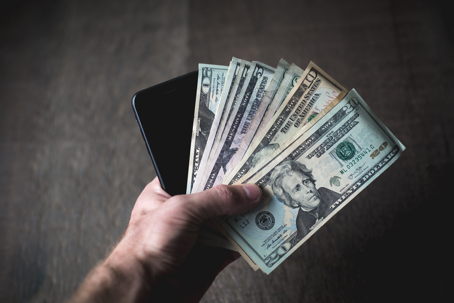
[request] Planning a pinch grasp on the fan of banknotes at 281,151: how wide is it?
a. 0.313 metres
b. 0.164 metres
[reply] b
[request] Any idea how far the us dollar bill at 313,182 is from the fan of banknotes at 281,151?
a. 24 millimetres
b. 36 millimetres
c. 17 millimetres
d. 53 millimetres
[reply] b
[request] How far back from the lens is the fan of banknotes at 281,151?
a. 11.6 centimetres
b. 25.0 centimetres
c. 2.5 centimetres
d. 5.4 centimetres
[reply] b
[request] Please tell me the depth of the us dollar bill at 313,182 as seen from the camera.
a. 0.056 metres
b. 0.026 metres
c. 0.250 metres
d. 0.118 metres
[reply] c
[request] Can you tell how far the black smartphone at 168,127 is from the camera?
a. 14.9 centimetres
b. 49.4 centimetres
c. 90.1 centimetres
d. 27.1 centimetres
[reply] d
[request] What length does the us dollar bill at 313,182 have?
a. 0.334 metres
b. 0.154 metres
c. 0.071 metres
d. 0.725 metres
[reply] b
